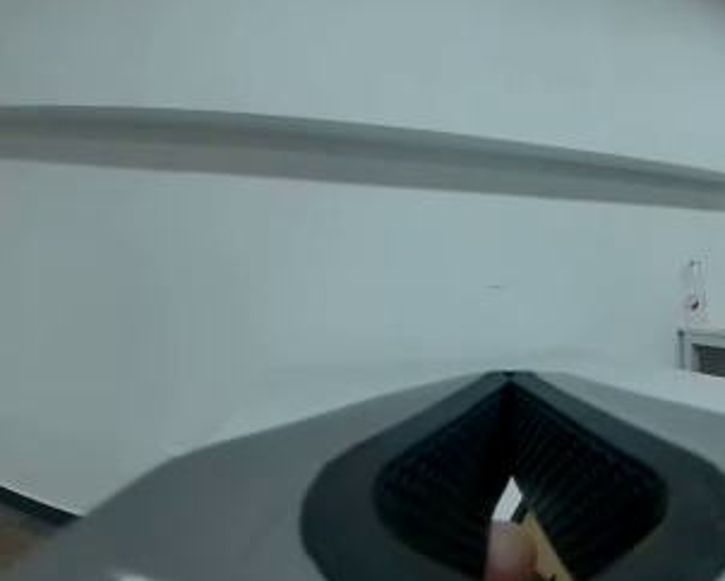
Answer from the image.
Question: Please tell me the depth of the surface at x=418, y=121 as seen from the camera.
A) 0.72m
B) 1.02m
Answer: B)

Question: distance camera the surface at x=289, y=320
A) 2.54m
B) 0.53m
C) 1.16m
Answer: C)

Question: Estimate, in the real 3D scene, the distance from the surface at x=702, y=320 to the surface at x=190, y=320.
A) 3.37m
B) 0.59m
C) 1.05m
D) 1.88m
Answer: D)

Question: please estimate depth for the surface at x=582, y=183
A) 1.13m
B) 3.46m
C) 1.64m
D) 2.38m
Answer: A)

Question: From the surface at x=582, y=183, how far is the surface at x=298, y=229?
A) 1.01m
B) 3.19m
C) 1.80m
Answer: A)

